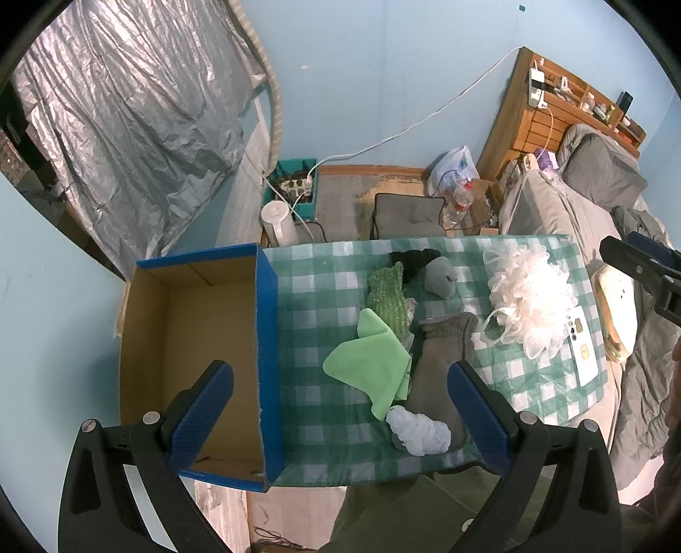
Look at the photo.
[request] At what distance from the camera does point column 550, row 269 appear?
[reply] About 295 mm from the camera.
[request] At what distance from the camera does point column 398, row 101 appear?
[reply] About 968 mm from the camera.
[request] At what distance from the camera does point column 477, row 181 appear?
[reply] About 1089 mm from the camera.
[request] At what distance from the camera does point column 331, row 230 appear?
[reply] About 1291 mm from the camera.
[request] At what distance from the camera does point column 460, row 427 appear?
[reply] About 296 mm from the camera.
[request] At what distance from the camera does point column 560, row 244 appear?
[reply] About 426 mm from the camera.
